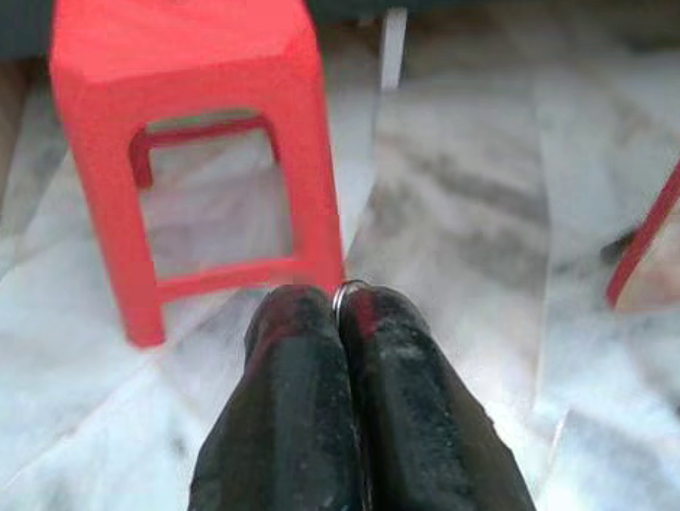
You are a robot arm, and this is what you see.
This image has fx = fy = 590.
more distant of the surface at (441, 180) / the red stool at (190, 97): the surface at (441, 180)
sensor-to-surface at (144, 84) distance: 550 millimeters
the surface at (355, 302) depth (from camera): 85 millimeters
the surface at (477, 214) depth: 1010 millimeters
direct distance the red stool at (190, 97)–the surface at (215, 129): 418 millimeters
the surface at (89, 449) distance from viewpoint: 744 millimeters
the surface at (215, 129) depth (from camera): 981 millimeters
